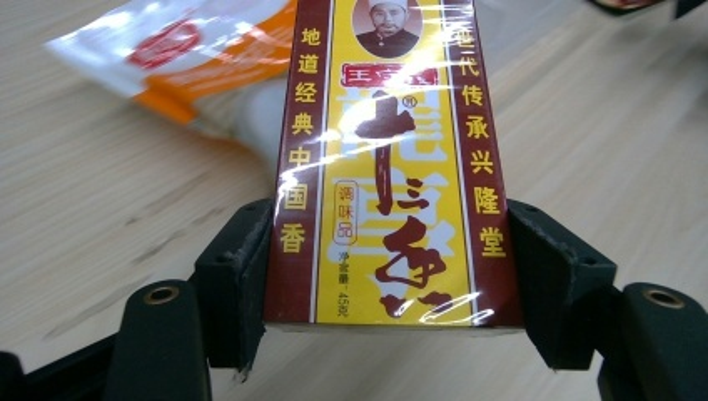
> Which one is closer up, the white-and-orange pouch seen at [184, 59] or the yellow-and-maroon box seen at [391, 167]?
yellow-and-maroon box
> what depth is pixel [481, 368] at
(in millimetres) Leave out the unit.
172
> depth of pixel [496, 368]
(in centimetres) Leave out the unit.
17.3
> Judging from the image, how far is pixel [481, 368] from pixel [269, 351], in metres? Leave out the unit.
0.101
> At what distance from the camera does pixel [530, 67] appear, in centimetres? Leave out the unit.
30.5
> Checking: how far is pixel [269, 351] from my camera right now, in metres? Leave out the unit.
0.168
